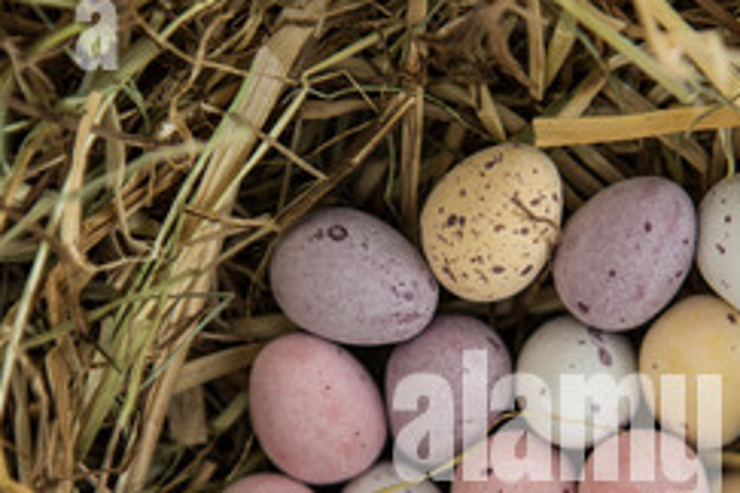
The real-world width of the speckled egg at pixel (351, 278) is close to 2 cm.
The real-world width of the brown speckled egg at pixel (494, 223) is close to 2 cm.
